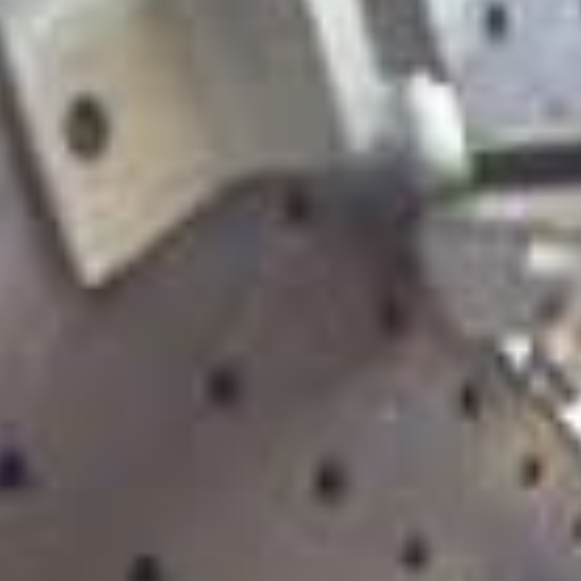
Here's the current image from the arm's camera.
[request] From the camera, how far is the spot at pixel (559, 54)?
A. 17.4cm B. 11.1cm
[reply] A. 17.4cm
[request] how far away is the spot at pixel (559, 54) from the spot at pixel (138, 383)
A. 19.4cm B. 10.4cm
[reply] B. 10.4cm
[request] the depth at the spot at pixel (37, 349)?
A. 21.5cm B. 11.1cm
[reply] B. 11.1cm
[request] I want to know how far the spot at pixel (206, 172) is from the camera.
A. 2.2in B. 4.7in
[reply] B. 4.7in
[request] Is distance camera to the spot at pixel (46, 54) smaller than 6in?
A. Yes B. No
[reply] A. Yes
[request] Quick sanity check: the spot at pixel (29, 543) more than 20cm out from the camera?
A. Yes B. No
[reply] B. No
